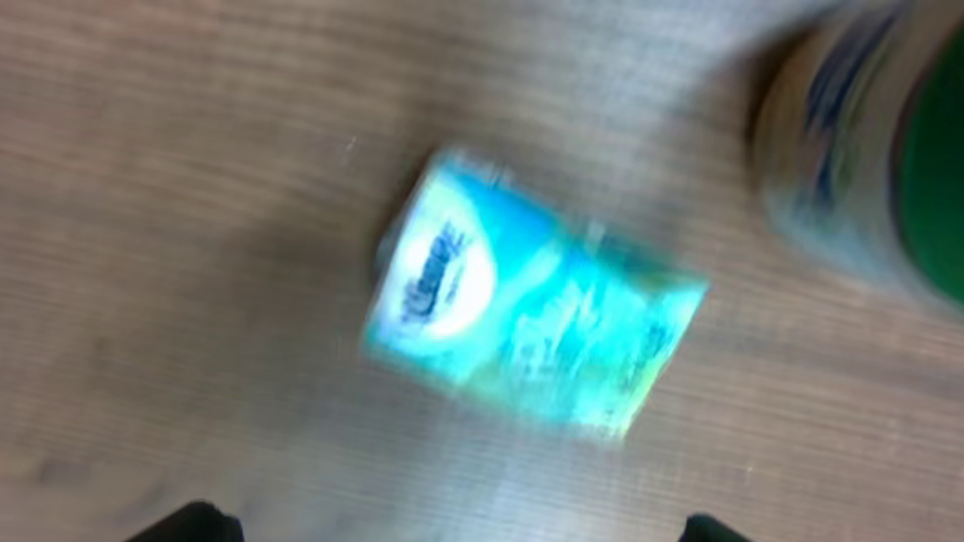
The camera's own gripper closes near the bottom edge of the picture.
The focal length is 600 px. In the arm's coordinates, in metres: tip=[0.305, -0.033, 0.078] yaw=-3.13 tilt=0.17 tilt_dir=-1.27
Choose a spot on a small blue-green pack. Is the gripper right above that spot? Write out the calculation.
Small blue-green pack: at (532, 312)
Going straight down, the gripper lands at: (463, 391)
Gap right in the image ≈ 0.016 m
Gap up in the image ≈ 0.023 m
Image right, in the arm's axes = (cos(yaw), sin(yaw)) = (cos(-3.13), sin(-3.13)) = (-1.000, -0.012)
Image up, in the arm's axes = (-sin(yaw), cos(yaw)) = (0.012, -1.000)
Move = gap right × image right + gap up × image up = 0.016 × (-1.000, -0.012) + 0.023 × (0.012, -1.000) = (-0.016, -0.023) m
Goal = tip + move = (0.305, -0.033) + (-0.016, -0.023) = (0.289, -0.056) m
Length of the move = √((-0.016)² + (-0.023)²) = 0.028 m
Lined up (within 0.02 m)? 0.028 ≥ 0.02, so no
